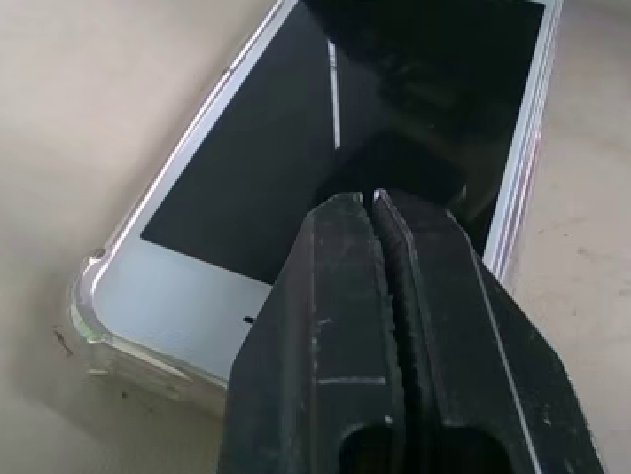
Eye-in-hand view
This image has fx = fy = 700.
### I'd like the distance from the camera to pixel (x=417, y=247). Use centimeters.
7.5 centimeters

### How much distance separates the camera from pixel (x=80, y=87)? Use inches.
4.9 inches

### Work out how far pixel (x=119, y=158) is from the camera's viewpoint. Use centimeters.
11.8 centimeters

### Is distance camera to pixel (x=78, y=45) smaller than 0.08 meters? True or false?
false

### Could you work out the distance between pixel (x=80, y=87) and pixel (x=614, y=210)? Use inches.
3.9 inches

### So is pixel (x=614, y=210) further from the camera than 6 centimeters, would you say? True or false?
true

